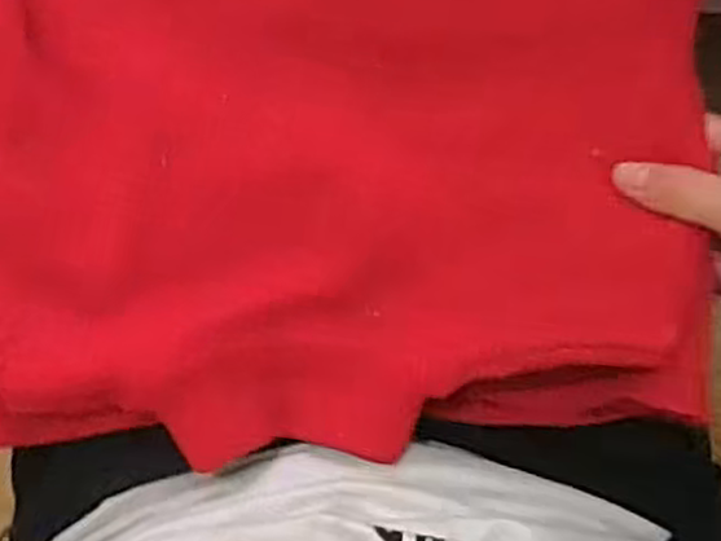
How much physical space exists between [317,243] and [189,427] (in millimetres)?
99

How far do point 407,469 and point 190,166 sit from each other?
168mm

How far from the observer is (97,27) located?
403 mm

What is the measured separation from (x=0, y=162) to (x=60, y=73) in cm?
5.0

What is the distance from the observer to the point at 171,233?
404 millimetres

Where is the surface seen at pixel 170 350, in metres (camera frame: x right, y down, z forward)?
(-0.086, 0.034, 0.396)

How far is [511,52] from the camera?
1.338 ft

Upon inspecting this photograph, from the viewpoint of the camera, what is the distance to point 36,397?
1.240 feet

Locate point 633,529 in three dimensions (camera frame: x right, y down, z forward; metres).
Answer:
(0.119, 0.112, 0.418)

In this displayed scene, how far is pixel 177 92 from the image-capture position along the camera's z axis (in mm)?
410

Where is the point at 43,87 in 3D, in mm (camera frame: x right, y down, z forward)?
(-147, -85, 394)

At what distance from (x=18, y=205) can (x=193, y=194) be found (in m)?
0.078

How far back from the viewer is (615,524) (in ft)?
1.376

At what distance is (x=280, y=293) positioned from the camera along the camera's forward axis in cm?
40.4

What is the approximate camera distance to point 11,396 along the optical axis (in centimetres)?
37.4

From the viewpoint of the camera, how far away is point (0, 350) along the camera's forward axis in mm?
375

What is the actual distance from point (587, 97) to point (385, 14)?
10.1 cm
